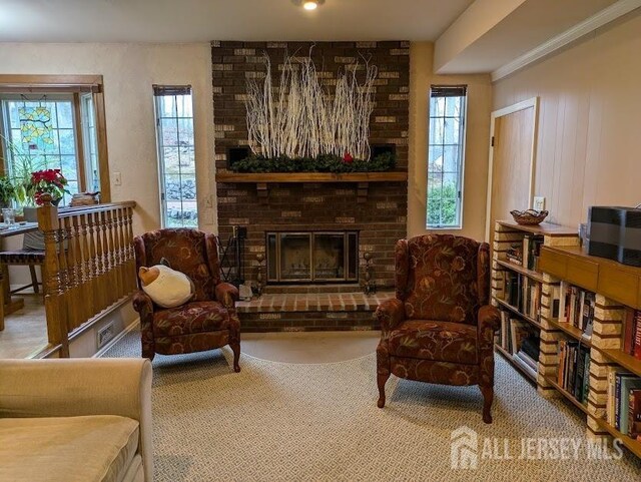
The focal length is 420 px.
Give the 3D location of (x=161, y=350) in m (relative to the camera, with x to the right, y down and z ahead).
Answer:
(-1.10, 0.76, 2.94)

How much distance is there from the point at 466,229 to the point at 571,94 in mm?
1823

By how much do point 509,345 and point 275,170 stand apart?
2527mm

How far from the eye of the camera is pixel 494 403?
8.68 ft

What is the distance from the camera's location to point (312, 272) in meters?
4.46

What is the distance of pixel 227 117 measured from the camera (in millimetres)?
4238

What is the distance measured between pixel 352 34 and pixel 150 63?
2016 millimetres

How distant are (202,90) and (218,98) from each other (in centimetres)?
21

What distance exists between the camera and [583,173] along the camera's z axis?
9.29 feet

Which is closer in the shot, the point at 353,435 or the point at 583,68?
the point at 353,435

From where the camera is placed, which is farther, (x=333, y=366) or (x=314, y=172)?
(x=314, y=172)

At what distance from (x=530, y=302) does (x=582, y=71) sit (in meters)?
1.59

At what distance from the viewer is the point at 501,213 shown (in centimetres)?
415

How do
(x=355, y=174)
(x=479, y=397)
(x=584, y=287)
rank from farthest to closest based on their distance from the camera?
(x=355, y=174)
(x=479, y=397)
(x=584, y=287)

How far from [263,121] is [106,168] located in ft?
5.60

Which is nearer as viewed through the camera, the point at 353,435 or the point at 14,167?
the point at 353,435

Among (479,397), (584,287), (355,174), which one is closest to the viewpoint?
(584,287)

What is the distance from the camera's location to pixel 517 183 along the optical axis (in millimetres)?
3783

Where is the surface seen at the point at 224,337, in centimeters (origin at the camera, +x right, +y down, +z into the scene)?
(-68, 69, 302)

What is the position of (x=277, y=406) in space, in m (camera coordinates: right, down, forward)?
(-0.26, 1.01, 2.60)

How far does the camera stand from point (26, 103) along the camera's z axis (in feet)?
14.2

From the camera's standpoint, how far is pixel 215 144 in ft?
14.0

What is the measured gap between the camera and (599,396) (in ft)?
7.19
